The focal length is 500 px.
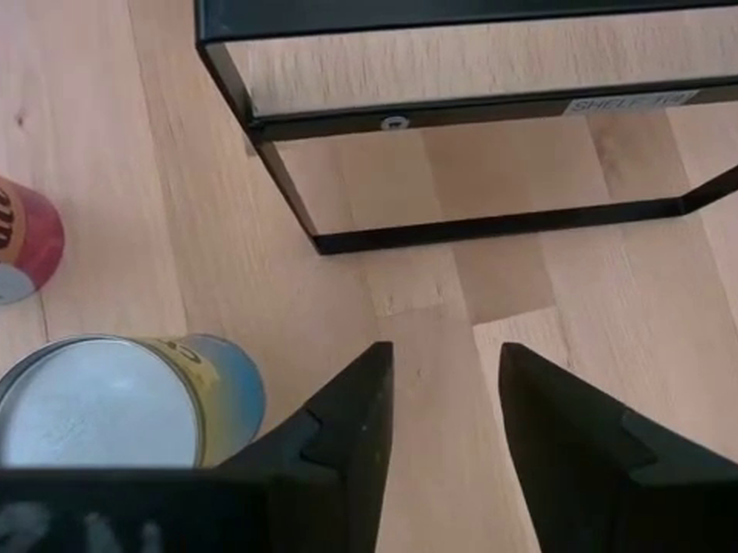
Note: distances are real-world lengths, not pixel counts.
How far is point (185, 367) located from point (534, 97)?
0.450ft

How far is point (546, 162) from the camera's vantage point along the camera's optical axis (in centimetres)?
27.0

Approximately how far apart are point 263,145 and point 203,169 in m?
0.15

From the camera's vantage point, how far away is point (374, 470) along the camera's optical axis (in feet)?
0.24

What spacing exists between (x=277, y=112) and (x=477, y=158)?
0.571ft

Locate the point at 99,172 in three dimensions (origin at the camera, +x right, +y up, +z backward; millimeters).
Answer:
(-141, 55, -271)

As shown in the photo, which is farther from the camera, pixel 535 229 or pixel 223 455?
pixel 535 229

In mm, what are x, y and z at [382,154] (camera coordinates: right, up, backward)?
(8, 67, -271)

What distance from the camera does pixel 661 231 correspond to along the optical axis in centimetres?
26.3

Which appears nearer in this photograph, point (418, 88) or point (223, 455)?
point (418, 88)

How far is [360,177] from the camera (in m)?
0.27

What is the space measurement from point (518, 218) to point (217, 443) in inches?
7.26

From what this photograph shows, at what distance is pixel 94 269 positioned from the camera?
264 mm

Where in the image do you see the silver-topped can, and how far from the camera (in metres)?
(93, 406), 0.159 metres

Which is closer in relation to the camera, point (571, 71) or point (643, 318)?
point (571, 71)

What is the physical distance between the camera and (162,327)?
0.26 m

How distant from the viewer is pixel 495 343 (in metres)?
0.26

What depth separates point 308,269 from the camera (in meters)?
0.26
